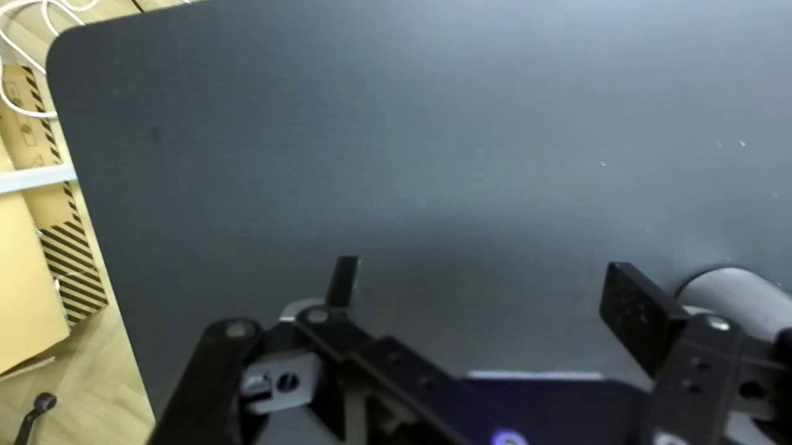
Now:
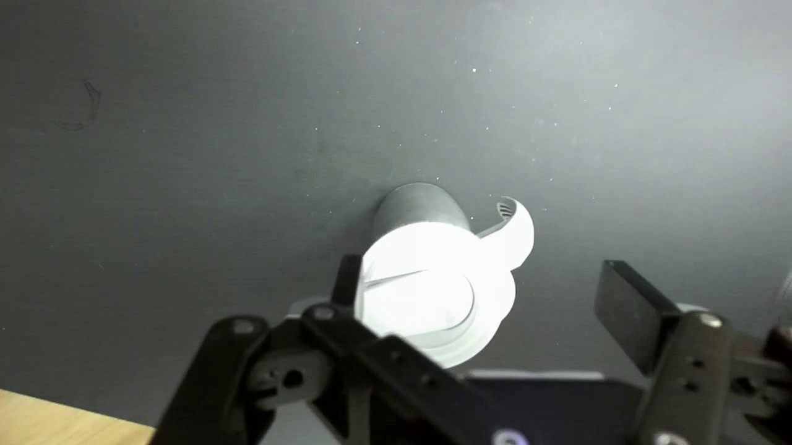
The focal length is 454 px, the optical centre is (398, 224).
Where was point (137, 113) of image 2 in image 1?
[415, 295]
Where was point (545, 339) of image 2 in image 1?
out of view
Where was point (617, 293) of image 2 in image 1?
on the gripper
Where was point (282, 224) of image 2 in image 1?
[579, 347]
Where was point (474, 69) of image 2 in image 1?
[746, 139]
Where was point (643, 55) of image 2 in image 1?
out of view
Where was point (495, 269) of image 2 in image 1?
out of view
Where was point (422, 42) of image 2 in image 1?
[678, 135]
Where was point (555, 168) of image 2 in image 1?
out of view
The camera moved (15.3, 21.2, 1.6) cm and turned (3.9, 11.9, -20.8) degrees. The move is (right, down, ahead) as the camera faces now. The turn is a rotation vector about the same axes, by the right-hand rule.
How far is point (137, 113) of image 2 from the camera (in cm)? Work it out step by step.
Match in image 1: (415, 295)
Lens distortion: small
Without the rotation = (415, 295) rotated by (-3.9, -11.9, 20.8) degrees = (288, 312)
Disparity in y = 312 - 113 = 199 px
Pixels from centre = 312 - 224 = 88 px
Depth = (focal length * move down - pixels from centre * move ahead) / disparity = (454 * 21.2 - 88 * 1.6) / 199 = (9624.8 - 140.8) / 199 = 9484 / 199 = 47.7 cm
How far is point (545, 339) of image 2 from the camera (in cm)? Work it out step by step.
Match in image 1: out of view, so can't triangulate
Estimated depth ≈ 51.5 cm
